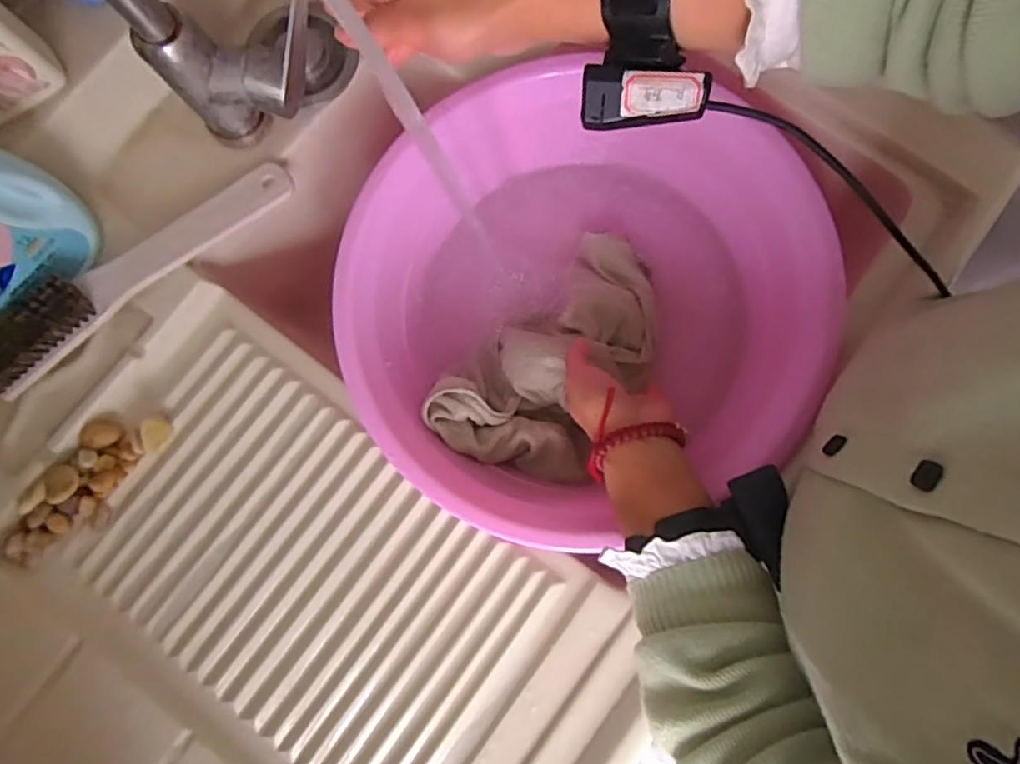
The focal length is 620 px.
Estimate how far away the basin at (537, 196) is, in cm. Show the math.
Endpoints: (330, 303), (845, 303)
True size: about 39.5 cm
Size in the image = 845 - 330 = 515 px
Depth = focal length * true size / size in the image = 620 * 39.5 / 515 = 47.6 cm
